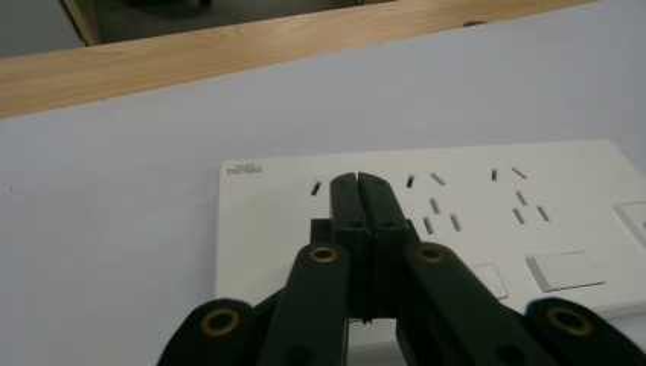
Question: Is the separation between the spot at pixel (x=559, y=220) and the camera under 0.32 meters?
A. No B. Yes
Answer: B

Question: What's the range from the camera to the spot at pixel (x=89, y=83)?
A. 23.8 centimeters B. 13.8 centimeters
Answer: A

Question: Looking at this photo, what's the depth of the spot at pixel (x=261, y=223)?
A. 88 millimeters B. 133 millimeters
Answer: B

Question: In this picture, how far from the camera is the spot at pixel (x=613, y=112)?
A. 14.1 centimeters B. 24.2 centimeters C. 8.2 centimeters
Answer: B

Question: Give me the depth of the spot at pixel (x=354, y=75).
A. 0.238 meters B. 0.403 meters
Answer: A

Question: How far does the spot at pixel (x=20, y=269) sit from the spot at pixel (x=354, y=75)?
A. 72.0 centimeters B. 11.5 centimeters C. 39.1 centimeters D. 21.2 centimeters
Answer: D

